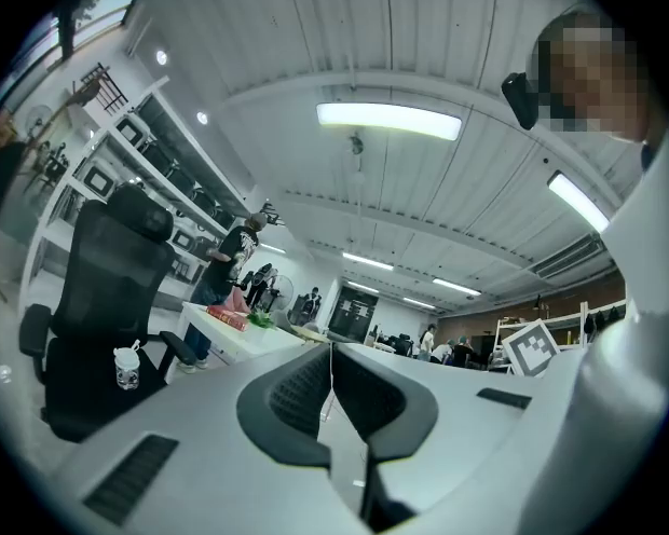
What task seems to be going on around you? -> No clear task can be made out, though someone is standing by a white table and others are further back in the workshop-like room.
Which is nearest the camera out of the spot located at 262,318 and pixel 331,217? -> Should be the spot located at 262,318.
Pixel 437,169 is how far from the camera? -> It's 1.57 m away.
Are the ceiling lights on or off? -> Switched on.
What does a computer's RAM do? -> It temporarily holds the data and programs the computer is using so that the processor can reach them quickly.
camera to pixel 277,179 distance pls -> 2.76 m or so.
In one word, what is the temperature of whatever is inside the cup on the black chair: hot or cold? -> I can't tell; a photo doesn't show the temperature of what's in the cup.
